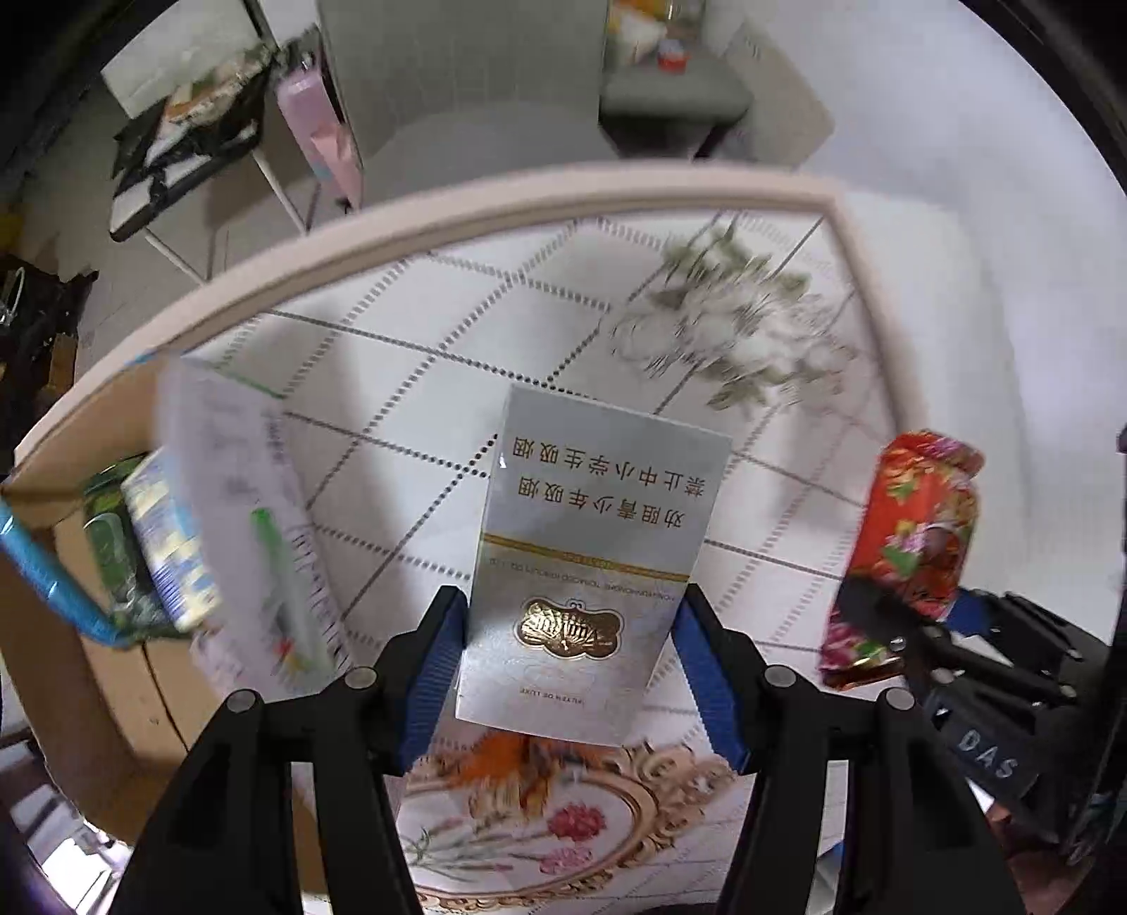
Seen from behind a backlit sign showing this photo, does the red pack at 909,535 appear to the left or right of the silver-white pack at 592,550?
left
Supposing the image were spun a quarter turn twice, would the silver-white pack at 592,550 lie to the right or left of the red pack at 909,535?
right
